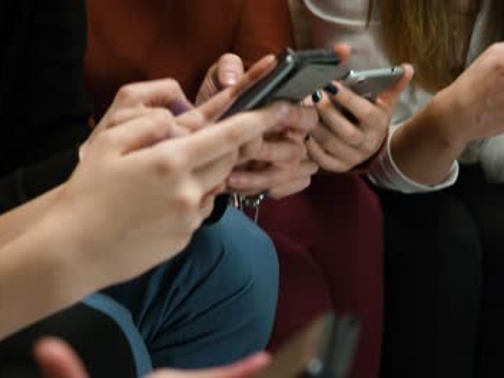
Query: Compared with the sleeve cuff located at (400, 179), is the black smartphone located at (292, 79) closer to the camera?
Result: yes
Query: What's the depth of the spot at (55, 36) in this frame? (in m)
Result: 1.34
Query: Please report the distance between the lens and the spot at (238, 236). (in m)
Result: 1.33
